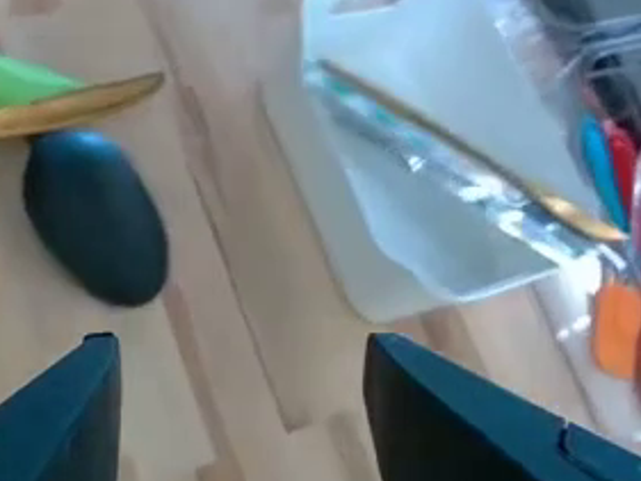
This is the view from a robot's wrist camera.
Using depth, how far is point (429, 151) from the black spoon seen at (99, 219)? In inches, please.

8.1 in

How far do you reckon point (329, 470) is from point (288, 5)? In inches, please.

12.3 in

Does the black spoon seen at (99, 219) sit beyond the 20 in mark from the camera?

no

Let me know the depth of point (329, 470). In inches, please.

16.4 in

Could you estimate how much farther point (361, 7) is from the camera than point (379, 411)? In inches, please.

15.4 in

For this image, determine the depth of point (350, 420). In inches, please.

17.1 in

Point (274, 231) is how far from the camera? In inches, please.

18.0 in

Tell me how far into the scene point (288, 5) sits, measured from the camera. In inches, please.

20.7 in

